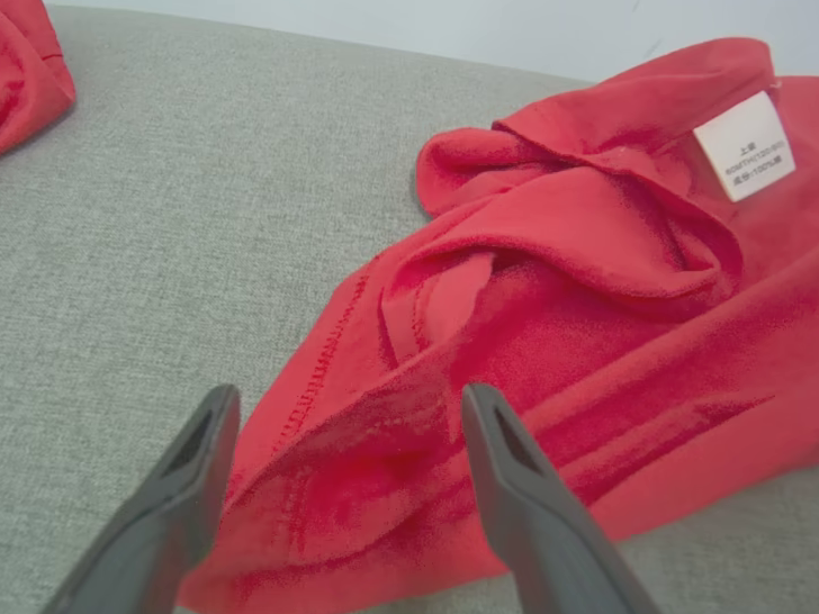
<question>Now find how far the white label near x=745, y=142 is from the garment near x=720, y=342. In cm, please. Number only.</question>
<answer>8.3</answer>
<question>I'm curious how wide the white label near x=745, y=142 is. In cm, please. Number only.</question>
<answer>2.6</answer>
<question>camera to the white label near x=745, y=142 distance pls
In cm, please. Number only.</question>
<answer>19.3</answer>
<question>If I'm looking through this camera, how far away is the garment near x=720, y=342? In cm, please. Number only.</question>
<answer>17.3</answer>
